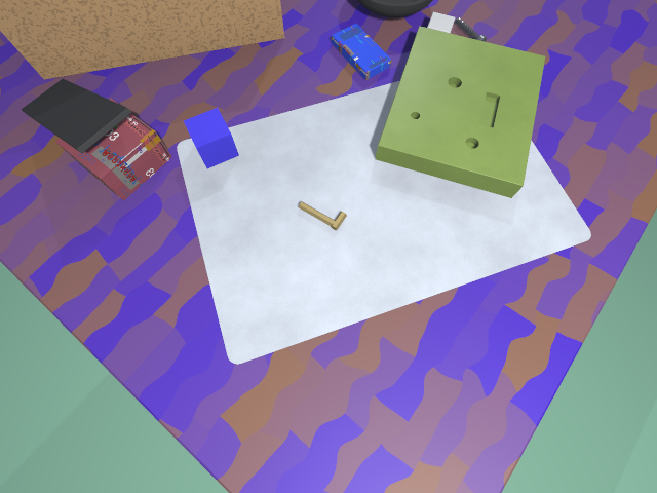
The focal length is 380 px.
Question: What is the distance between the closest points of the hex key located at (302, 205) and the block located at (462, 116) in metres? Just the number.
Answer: 0.064

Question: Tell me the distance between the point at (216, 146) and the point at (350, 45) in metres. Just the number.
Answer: 0.179

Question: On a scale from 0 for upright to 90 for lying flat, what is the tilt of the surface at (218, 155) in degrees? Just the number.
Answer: 0

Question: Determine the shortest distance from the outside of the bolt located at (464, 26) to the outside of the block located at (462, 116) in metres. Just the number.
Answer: 0.015

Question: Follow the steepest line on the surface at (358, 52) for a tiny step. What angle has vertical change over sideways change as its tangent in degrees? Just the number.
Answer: 1

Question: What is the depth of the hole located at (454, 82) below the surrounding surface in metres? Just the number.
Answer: 0.009

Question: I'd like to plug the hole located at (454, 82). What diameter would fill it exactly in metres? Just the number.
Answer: 0.013

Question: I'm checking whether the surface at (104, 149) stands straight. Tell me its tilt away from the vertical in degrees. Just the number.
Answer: 90

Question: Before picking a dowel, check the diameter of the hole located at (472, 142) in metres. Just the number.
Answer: 0.012

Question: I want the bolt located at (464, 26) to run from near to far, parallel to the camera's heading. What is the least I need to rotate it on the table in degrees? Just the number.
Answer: 35

